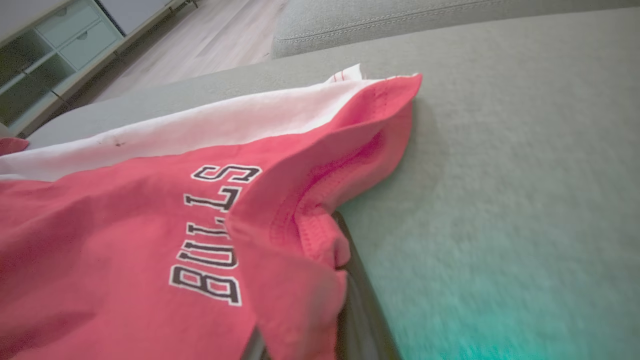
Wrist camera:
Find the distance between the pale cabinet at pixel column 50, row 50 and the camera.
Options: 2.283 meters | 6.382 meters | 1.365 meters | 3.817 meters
1.365 meters

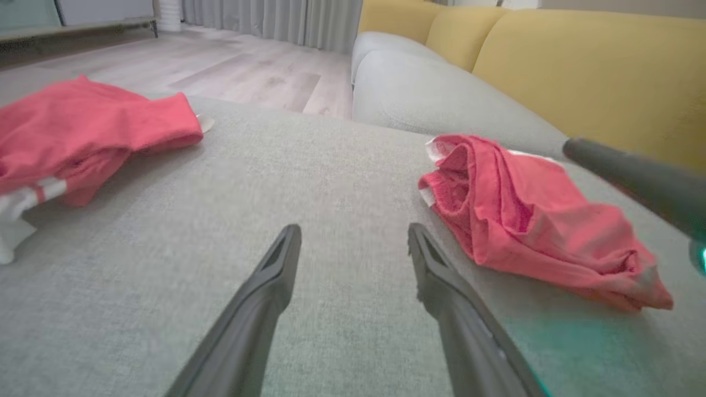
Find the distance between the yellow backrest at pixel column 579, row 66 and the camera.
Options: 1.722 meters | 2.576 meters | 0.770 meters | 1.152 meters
0.770 meters

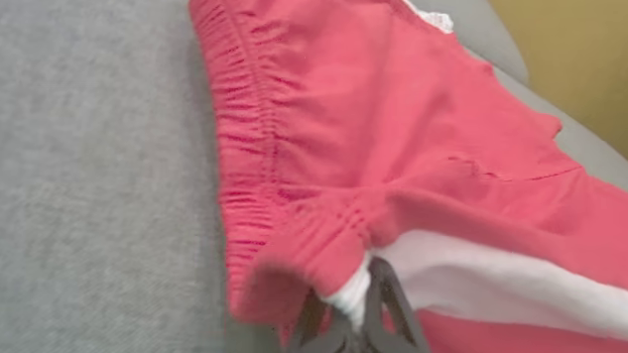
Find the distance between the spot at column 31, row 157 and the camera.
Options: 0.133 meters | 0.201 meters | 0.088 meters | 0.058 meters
0.133 meters

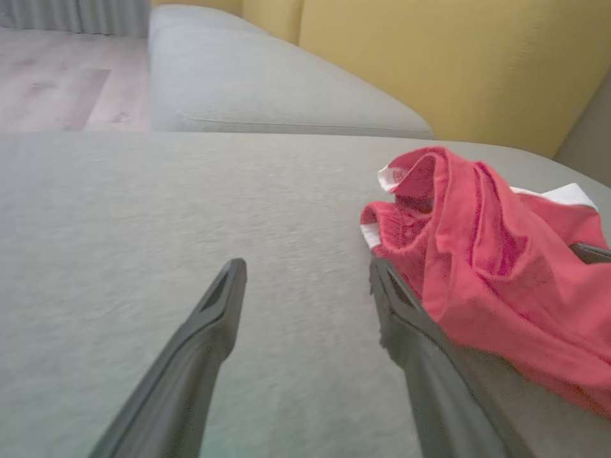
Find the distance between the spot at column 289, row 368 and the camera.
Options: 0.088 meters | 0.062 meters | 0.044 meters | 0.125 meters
0.125 meters

